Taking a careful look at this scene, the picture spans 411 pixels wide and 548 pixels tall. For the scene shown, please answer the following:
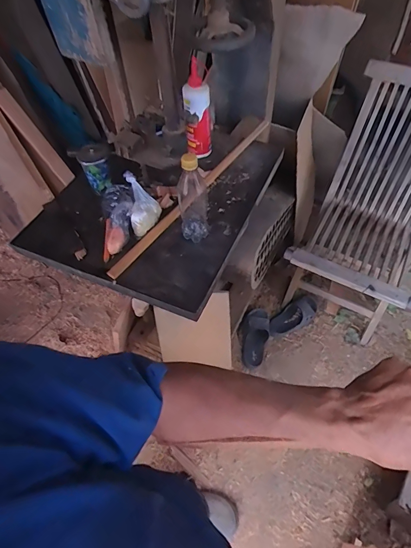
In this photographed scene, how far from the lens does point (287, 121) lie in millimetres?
1274

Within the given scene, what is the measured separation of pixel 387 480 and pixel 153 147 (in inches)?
54.37

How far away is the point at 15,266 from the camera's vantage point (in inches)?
85.06

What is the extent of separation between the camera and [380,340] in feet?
5.345

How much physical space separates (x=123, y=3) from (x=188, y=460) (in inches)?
54.83

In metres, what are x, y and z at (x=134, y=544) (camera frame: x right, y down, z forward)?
(-0.056, 0.214, 0.280)

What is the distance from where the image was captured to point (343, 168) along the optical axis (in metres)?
1.467

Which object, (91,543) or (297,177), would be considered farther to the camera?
(297,177)

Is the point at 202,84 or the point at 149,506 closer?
the point at 149,506

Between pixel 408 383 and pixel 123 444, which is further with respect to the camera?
pixel 123 444

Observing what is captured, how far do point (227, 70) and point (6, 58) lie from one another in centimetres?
94.2

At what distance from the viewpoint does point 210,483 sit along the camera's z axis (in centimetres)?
132.4

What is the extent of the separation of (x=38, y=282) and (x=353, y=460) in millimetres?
1831

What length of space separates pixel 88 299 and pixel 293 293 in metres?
1.083

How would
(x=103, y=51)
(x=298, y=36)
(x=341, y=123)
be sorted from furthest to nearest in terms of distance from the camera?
1. (x=341, y=123)
2. (x=298, y=36)
3. (x=103, y=51)

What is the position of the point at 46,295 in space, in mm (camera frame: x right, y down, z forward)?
(-888, 118, 1964)

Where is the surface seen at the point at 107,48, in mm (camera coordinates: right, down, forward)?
(-170, -393, 615)

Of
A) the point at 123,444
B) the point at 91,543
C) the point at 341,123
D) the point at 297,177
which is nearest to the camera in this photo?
the point at 91,543

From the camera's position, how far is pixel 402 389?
302 millimetres

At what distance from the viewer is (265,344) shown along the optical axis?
1.638 metres

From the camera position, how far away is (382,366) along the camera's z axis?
0.328 metres

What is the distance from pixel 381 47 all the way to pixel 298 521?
2.241m

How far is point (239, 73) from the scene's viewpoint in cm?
110.0
